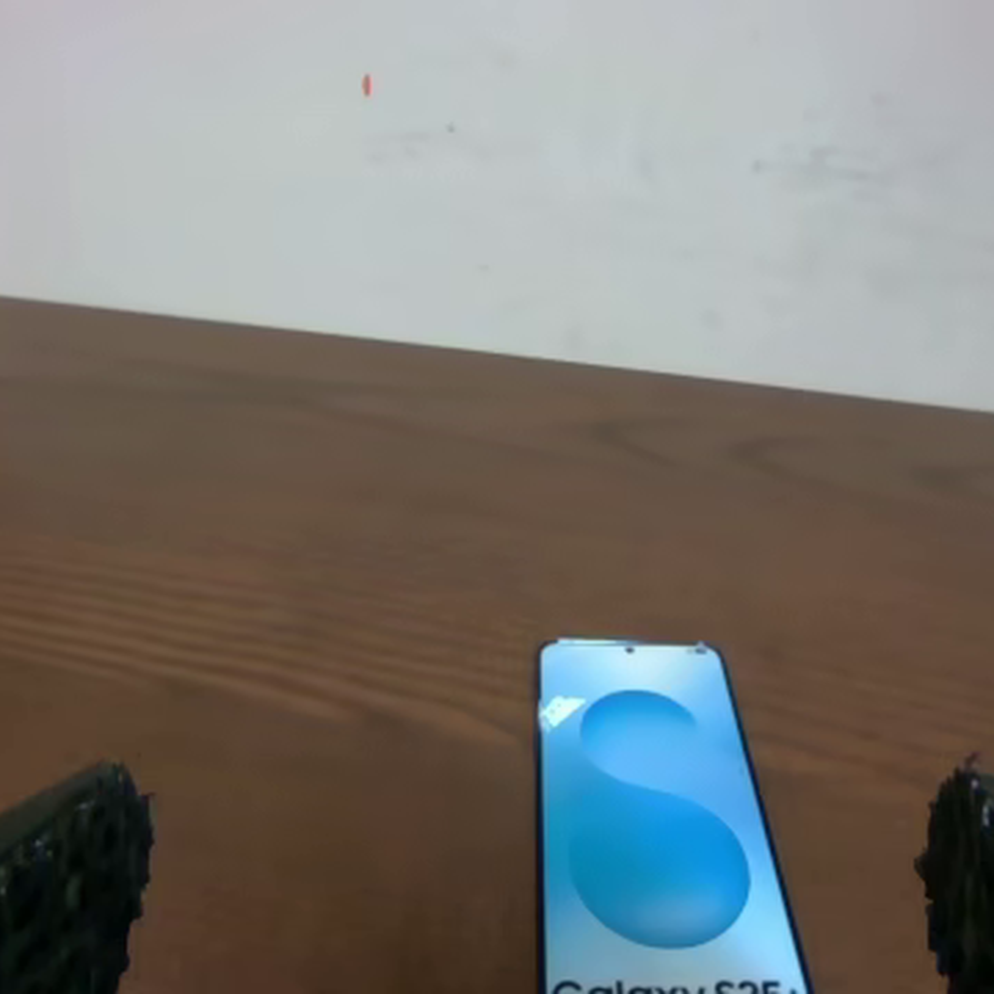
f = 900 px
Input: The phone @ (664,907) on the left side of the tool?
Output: no
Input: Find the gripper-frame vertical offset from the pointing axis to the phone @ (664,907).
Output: down: 15.4 centimetres
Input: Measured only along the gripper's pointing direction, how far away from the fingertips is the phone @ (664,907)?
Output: 11.5 centimetres
